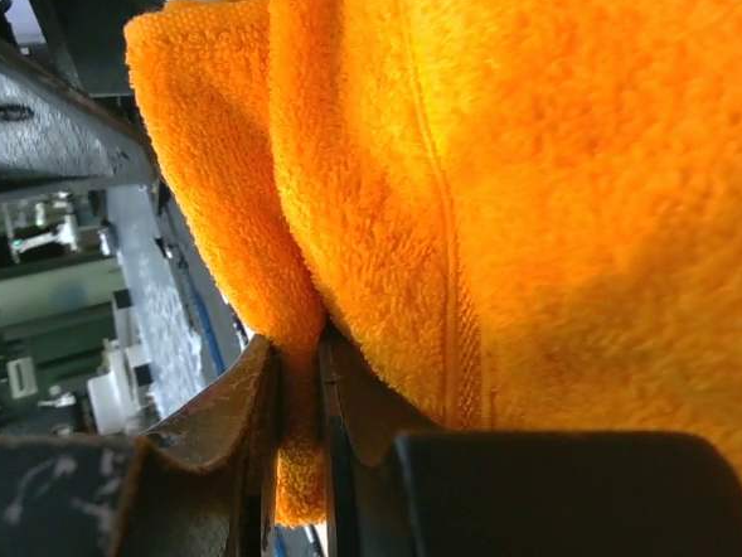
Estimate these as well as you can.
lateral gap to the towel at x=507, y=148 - Right by 0.032 m.
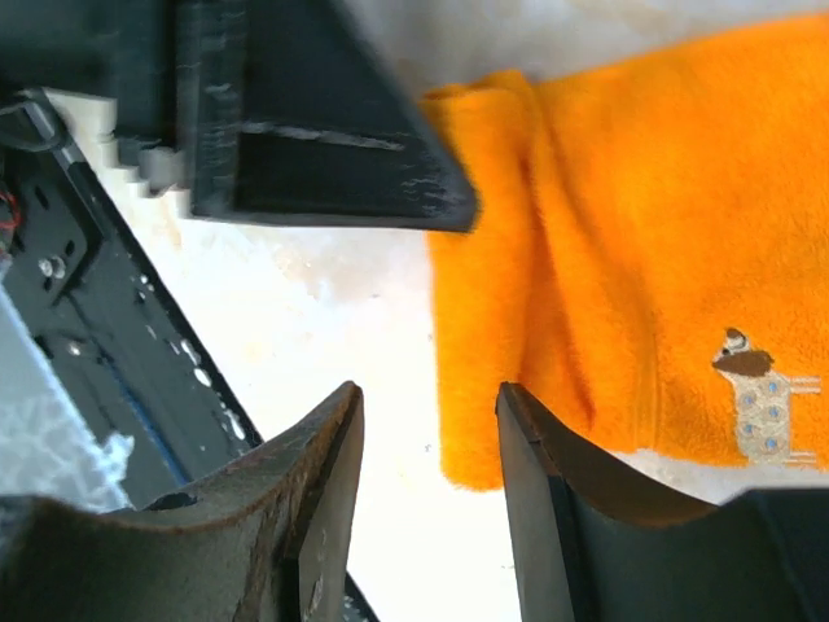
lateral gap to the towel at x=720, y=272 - Right by 0.087 m.
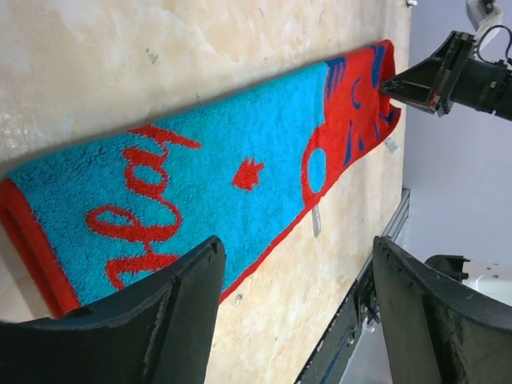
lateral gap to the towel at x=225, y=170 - Left by 0.045 m.
